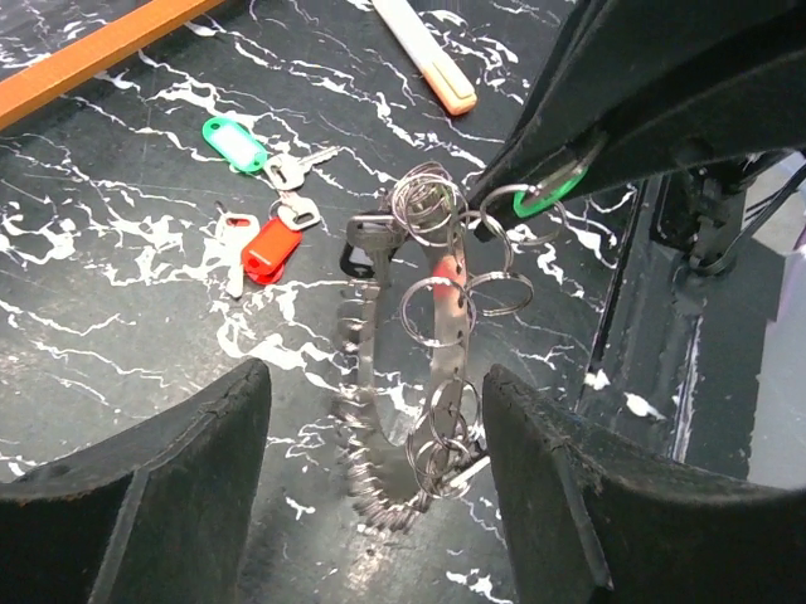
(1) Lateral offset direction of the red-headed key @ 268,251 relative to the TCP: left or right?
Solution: Left.
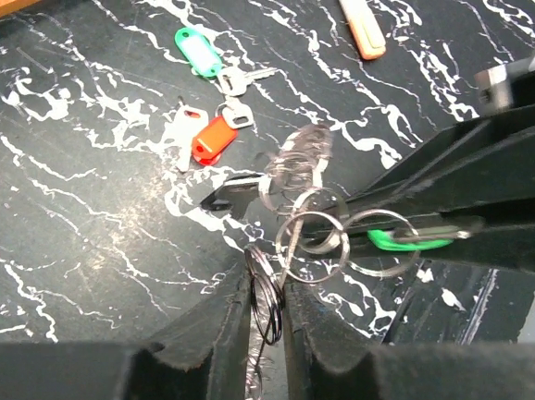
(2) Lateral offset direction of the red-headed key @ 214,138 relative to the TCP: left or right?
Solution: Left.
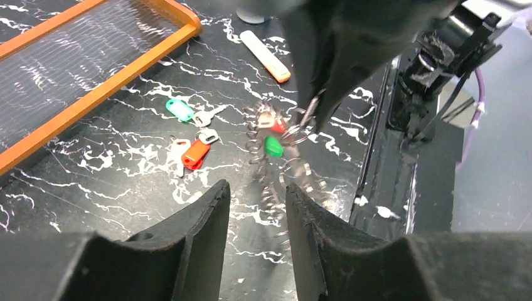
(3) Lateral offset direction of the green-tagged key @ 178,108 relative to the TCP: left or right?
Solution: Left.
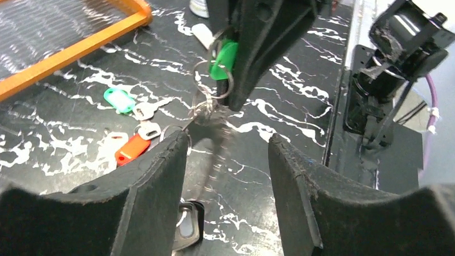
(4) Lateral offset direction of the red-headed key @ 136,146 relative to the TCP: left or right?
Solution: Left.
